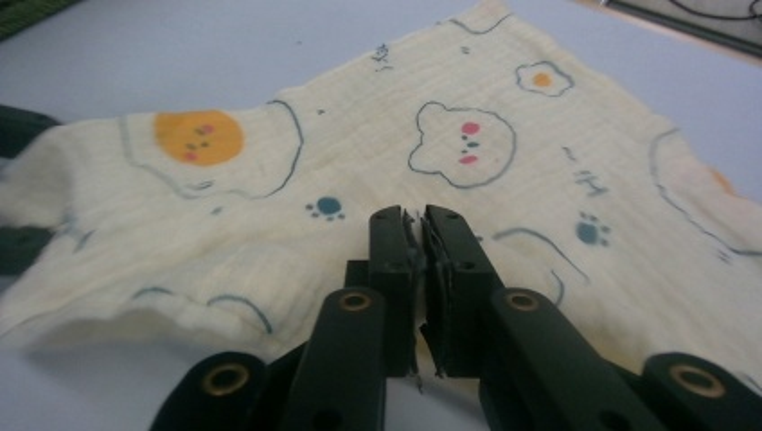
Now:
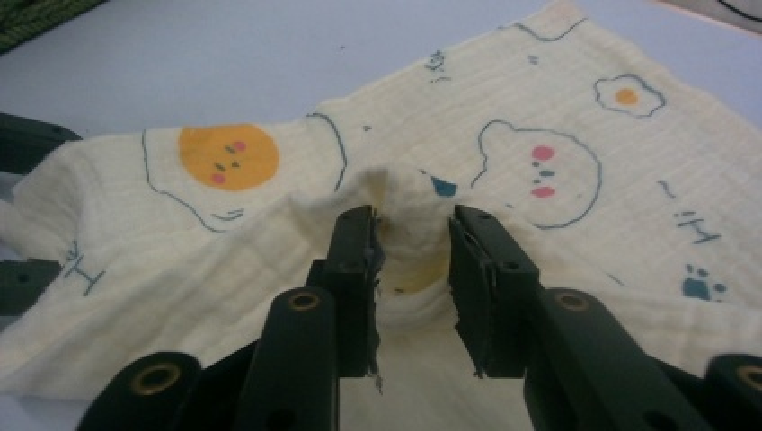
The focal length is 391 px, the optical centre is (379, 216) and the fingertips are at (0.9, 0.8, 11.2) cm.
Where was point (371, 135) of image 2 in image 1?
[324, 117]
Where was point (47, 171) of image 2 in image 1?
[36, 151]
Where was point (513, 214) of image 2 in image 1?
[443, 179]
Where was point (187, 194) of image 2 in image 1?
[163, 168]
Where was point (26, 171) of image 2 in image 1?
[12, 154]
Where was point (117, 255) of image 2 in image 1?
[104, 220]
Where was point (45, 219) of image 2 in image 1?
[37, 195]
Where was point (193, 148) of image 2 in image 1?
[166, 130]
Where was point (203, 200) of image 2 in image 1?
[177, 173]
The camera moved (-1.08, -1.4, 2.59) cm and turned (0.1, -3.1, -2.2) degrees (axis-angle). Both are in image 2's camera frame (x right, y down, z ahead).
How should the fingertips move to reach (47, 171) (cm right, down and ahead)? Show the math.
Same point in image 1: (36, 151)
Lens distortion: small
Corrected for the turn = (36, 151) rotated by (-0.1, 3.1, 2.2) degrees = (74, 142)
Disparity in y = 142 - 171 = -29 px
Pixels from centre = 142 - 216 = -74 px
Depth = (focal length * move down - pixels from centre * move ahead) / disparity = (391 * (-1.4) - (-74) * 2.59) / (-29) = (-547.4 - (-191.66)) / (-29) = -355.74 / (-29) = 12.3 cm
Right of the camera = (x - centre x) * depth / focal length = (47 - 379) * 12.3 / 391 = -10.4 cm
Down from the camera = (y - centre y) * depth / focal length = (171 - 216) * 12.3 / 391 = -1.4 cm
Offset = (right, down, depth) - fingertips = (-10.4, -1.4, 12.3) - (0.9, 0.8, 11.2) = (-11.3, -2.2, 1.1) cm
Would the fingertips close on that exact spot? no
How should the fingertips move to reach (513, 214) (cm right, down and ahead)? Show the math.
Same point in image 1: (443, 179)
Lens distortion: small
Corrected for the turn = (443, 179) rotated by (-0.1, 3.1, 2.2) degrees = (466, 182)
Disparity in x = 466 - 513 = -47 px
Pixels from centre = 466 - 379 = 87 px
Depth = (focal length * move right - pixels from centre * move ahead) / disparity = (391 * (-1.08) - 87 * 2.59) / (-47) = (-422.28 - 225.33) / (-47) = -647.61 / (-47) = 13.8 cm
Right of the camera = (x - centre x) * depth / focal length = (513 - 379) * 13.8 / 391 = 4.7 cm
Down from the camera = (y - centre y) * depth / focal length = (214 - 216) * 13.8 / 391 = -0.1 cm
Offset = (right, down, depth) - fingertips = (4.7, -0.1, 13.8) - (0.9, 0.8, 11.2) = (3.8, -0.9, 2.6) cm
Would the fingertips close on that exact spot? no
